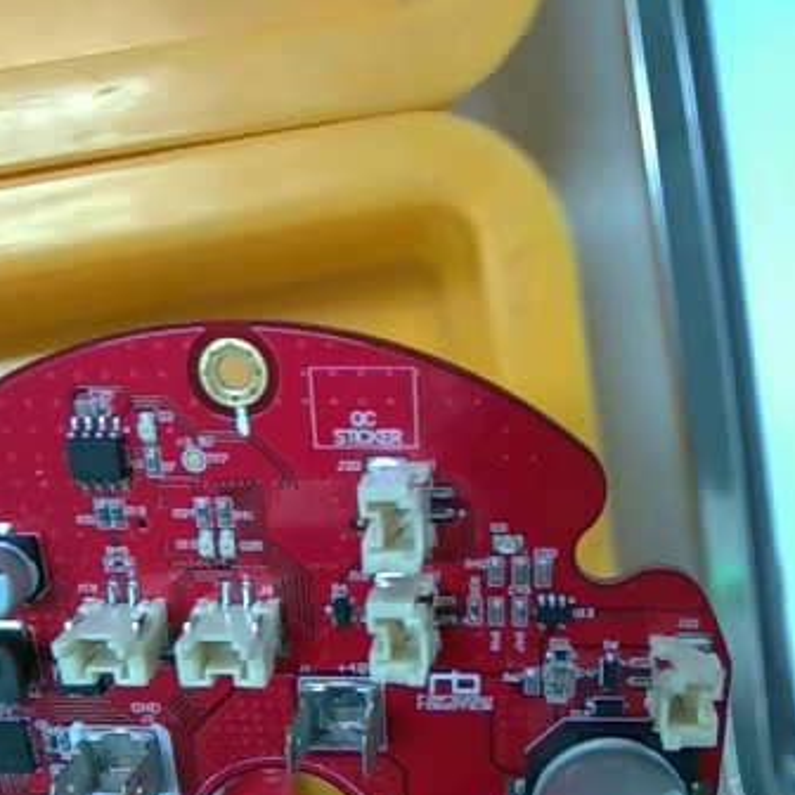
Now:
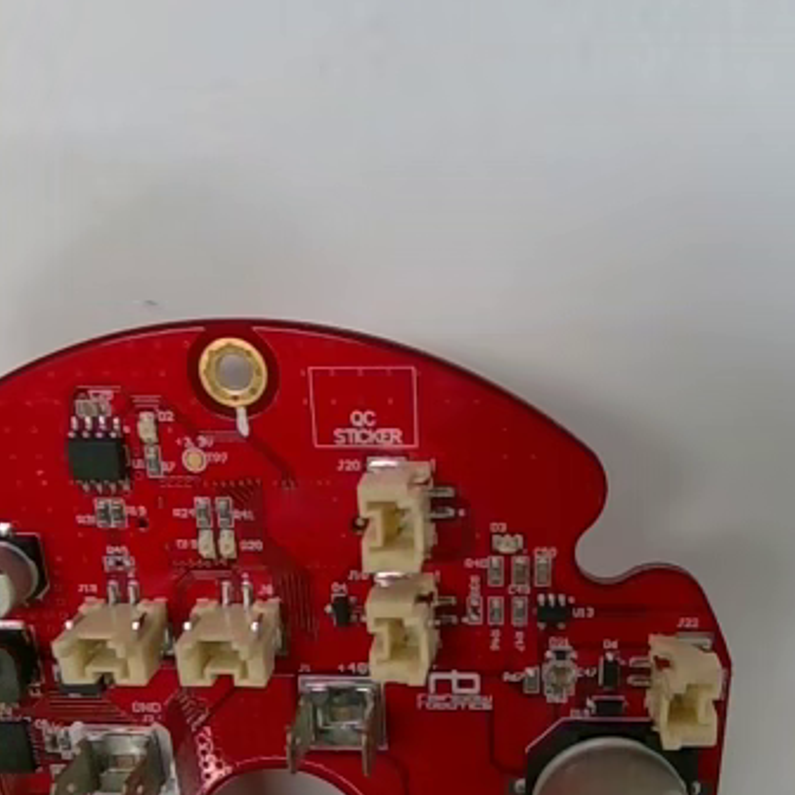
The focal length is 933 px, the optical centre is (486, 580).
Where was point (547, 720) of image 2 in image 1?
moved
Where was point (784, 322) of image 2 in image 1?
out of view
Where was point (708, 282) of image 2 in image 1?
out of view
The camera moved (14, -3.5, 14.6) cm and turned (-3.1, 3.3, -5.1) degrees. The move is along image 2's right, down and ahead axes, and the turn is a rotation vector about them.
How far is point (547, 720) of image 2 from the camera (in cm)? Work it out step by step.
In image 1: it moved, so can't triangulate
Depth ≈ 10.2 cm
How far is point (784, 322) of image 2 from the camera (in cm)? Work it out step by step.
In image 1: out of view, so can't triangulate
Depth ≈ 10.8 cm
